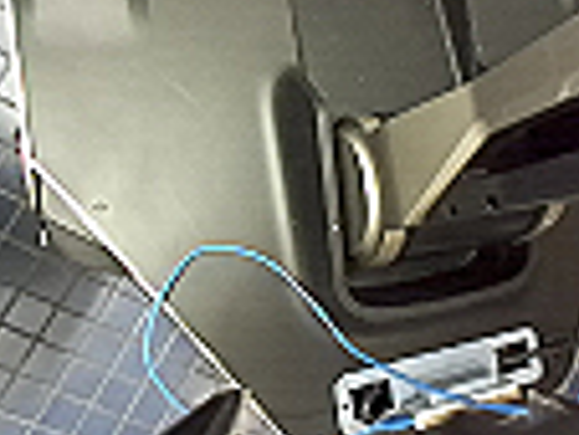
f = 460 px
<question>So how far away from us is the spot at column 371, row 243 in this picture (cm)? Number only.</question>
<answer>34.2</answer>
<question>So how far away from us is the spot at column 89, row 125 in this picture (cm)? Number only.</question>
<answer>36.3</answer>
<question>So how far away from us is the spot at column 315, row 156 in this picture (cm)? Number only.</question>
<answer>37.7</answer>
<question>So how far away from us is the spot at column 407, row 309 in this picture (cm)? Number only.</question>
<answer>39.1</answer>
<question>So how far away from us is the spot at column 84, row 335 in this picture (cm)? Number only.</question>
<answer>64.7</answer>
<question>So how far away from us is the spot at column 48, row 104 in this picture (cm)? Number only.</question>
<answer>35.9</answer>
